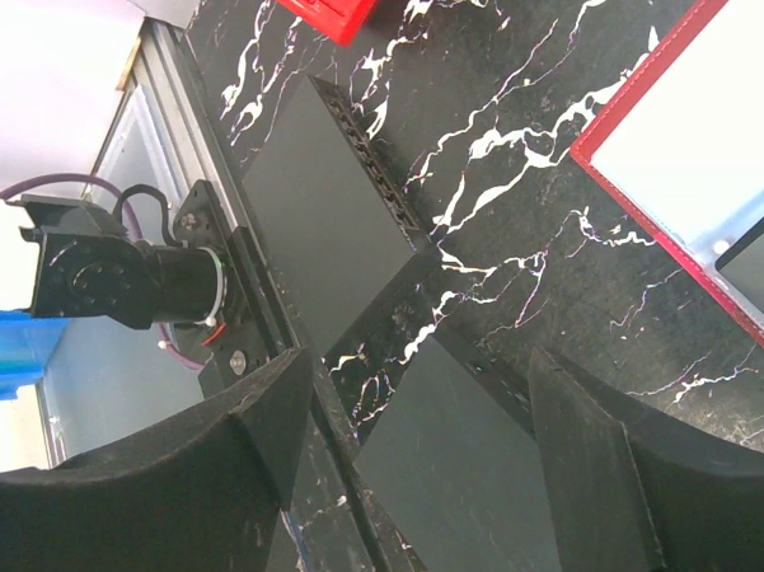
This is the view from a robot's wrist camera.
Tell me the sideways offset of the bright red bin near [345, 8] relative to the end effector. I'd say 4.6 cm to the left.
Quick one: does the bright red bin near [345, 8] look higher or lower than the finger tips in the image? The bright red bin near [345, 8] is higher in the image.
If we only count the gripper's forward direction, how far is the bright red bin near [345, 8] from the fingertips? Still 27.5 cm.
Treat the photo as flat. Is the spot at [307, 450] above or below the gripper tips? The spot at [307, 450] appears below the gripper tips in the photo.
